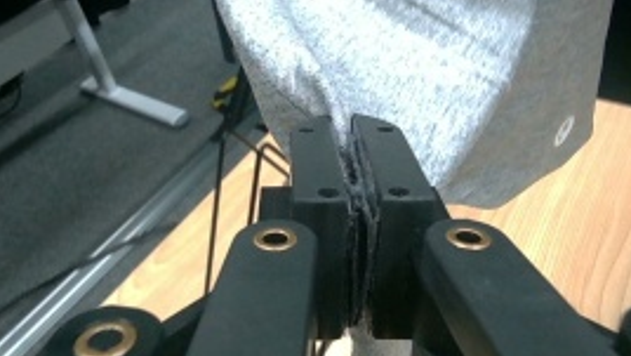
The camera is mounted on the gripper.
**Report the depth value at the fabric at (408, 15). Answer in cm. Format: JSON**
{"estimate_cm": 15.9}

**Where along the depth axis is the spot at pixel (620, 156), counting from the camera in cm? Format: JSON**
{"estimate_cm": 49.4}

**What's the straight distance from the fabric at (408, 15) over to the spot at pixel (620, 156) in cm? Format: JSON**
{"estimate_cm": 42.8}

